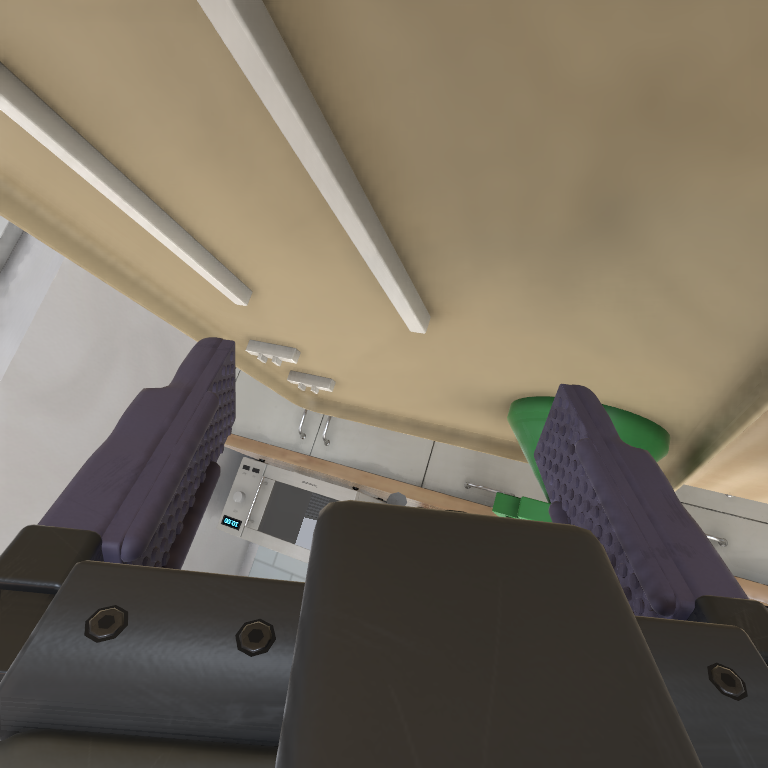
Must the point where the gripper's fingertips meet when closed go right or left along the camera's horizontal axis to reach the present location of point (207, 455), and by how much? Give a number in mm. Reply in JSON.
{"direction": "left", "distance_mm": 48}

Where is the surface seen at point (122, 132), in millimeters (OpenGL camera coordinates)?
(-85, 82, -169)

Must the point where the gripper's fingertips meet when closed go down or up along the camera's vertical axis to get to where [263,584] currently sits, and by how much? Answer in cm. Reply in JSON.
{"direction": "down", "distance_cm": 2.2}

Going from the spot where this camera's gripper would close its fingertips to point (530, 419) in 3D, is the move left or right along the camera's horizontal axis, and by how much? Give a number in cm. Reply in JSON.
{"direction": "right", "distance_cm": 8.1}

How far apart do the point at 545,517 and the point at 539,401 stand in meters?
0.065

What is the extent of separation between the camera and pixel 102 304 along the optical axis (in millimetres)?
1441

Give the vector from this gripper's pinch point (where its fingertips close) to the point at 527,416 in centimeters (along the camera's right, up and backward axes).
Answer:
(7.9, -1.4, -14.0)

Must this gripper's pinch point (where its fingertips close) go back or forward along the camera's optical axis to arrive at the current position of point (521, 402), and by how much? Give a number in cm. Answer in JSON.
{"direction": "forward", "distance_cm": 14.7}

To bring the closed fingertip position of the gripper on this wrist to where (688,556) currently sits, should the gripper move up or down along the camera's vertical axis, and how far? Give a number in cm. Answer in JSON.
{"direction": "down", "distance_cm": 2.8}

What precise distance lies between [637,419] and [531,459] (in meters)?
0.064

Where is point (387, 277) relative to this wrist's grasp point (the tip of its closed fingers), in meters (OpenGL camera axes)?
(-0.002, 0.044, -0.031)

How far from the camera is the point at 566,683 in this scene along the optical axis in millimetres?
41

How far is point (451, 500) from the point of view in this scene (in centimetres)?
146.9

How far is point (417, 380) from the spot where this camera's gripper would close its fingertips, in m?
0.181

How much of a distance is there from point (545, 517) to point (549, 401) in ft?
0.215

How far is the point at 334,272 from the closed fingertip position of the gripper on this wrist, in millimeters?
85

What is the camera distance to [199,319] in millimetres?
355

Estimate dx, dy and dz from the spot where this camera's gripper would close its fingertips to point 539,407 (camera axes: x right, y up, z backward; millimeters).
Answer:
(84, -8, -132)

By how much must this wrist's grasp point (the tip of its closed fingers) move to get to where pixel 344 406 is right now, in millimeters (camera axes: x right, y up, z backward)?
(-40, -16, -327)

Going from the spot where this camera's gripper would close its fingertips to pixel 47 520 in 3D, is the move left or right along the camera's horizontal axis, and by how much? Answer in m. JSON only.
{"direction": "left", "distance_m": 0.058}
